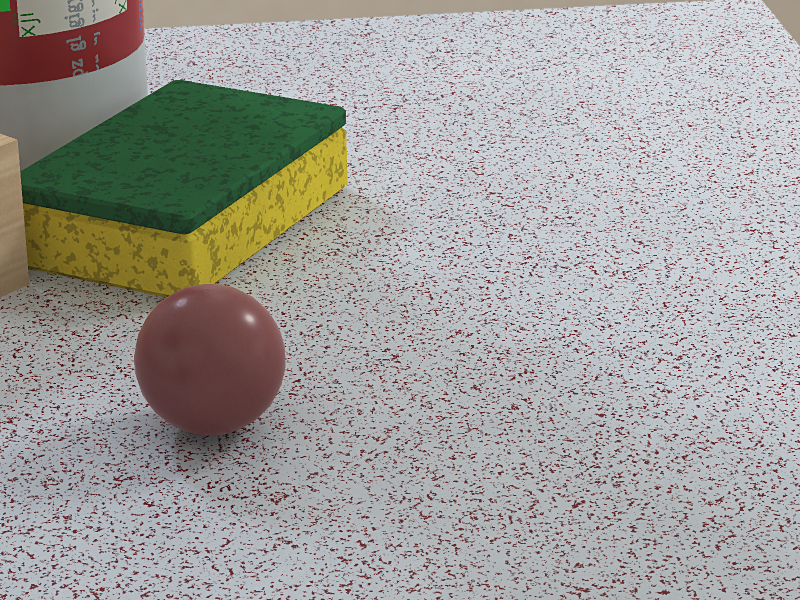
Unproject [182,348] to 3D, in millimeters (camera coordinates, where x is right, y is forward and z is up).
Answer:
(-56, 635, -12)

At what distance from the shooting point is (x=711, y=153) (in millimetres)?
837

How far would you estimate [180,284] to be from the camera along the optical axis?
73.0 cm

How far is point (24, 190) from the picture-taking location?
74.3cm

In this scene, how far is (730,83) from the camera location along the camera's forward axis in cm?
89.9

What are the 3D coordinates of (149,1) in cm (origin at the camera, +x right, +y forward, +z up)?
(-31.9, 315.8, 38.0)

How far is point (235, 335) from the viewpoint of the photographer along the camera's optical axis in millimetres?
636

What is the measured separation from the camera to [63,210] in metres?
0.740

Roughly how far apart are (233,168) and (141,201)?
36 millimetres

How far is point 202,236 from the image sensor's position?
729mm

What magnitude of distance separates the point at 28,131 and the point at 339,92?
5.52 inches

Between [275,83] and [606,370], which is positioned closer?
[606,370]

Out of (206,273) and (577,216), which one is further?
(577,216)

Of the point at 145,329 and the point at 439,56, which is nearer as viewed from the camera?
the point at 145,329

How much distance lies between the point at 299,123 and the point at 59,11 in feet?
0.274

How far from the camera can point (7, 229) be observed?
73.3cm

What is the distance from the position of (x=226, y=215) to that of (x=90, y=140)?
0.063m
